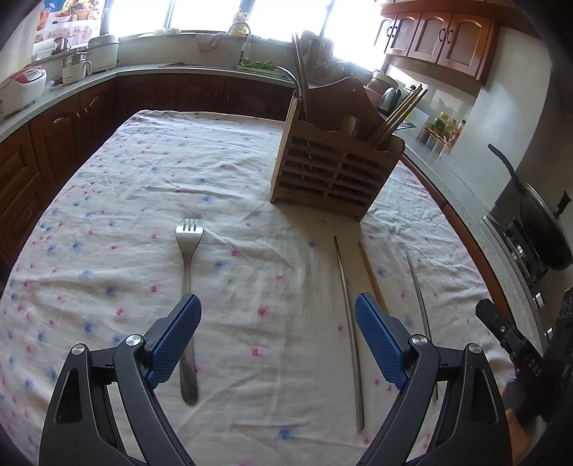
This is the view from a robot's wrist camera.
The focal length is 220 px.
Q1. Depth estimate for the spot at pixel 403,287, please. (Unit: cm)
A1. 24.4 centimeters

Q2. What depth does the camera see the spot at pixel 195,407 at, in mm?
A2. 114 millimeters

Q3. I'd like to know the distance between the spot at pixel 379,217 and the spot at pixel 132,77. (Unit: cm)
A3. 142.6 centimeters

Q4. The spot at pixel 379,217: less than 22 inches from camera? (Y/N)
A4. Y

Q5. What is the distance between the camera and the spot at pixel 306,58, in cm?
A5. 115.3 centimeters

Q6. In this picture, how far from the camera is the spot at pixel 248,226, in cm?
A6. 24.9 centimeters

